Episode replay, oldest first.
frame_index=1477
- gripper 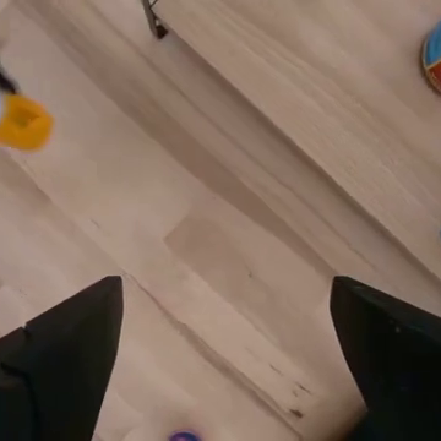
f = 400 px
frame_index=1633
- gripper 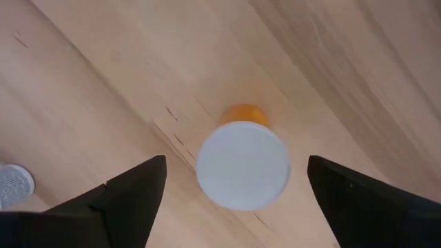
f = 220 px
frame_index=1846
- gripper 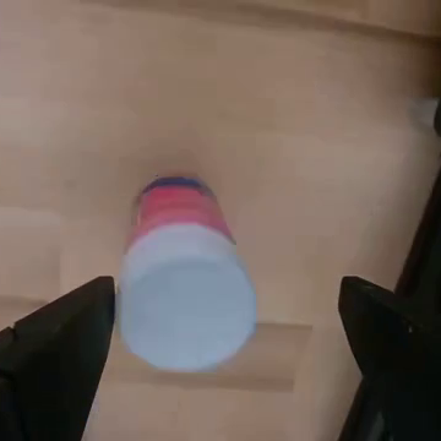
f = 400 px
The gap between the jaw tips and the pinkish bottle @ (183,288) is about 15mm.
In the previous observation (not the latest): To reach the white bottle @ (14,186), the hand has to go left.
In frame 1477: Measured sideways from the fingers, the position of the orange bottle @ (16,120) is 131mm to the left.
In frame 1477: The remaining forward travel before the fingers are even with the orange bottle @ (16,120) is 176mm.
